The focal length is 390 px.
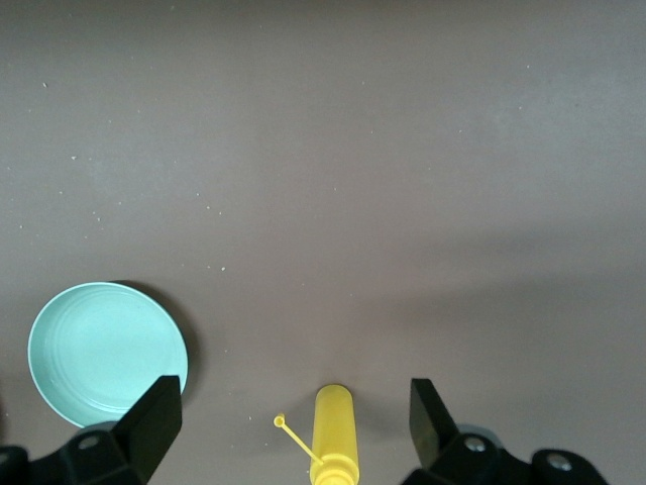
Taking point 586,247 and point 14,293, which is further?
point 14,293

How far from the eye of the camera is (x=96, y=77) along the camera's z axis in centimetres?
45.4

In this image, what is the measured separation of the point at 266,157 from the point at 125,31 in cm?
21.6

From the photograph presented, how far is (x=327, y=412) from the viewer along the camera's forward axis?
44.2 centimetres

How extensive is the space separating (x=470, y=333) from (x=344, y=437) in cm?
20.2

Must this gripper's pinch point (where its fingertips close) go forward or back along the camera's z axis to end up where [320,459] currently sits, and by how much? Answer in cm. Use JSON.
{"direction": "forward", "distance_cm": 20.9}

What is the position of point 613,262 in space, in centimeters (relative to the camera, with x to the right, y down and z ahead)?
(34.9, 2.2, 46.9)

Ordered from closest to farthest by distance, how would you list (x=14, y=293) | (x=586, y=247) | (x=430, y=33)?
1. (x=430, y=33)
2. (x=586, y=247)
3. (x=14, y=293)

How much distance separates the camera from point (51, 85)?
457 millimetres

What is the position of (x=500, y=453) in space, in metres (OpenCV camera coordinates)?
(0.046, 0.055, 0.102)

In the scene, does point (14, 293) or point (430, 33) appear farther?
point (14, 293)

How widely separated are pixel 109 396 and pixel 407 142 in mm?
498

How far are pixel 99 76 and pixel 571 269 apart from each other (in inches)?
23.99

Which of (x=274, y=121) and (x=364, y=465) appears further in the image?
(x=364, y=465)

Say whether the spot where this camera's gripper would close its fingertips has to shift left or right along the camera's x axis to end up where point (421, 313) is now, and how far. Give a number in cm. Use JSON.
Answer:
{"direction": "right", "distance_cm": 13.0}

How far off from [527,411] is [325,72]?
1.612 feet

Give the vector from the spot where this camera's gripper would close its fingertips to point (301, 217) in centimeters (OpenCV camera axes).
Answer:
(-1.8, -9.1, 30.8)

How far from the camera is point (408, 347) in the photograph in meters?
0.49

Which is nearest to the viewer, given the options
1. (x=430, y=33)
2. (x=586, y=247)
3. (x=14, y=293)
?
(x=430, y=33)

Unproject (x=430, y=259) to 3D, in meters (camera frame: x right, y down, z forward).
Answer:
(0.127, 0.018, 0.474)

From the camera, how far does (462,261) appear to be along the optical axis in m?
0.47

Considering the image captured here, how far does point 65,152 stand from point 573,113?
1.979ft

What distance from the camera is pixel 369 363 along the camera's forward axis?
496mm

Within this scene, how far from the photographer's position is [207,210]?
47.4 cm

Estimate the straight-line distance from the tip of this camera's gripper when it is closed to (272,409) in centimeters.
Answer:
38.6

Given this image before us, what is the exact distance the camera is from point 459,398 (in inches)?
19.64

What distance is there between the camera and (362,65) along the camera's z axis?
0.45 m
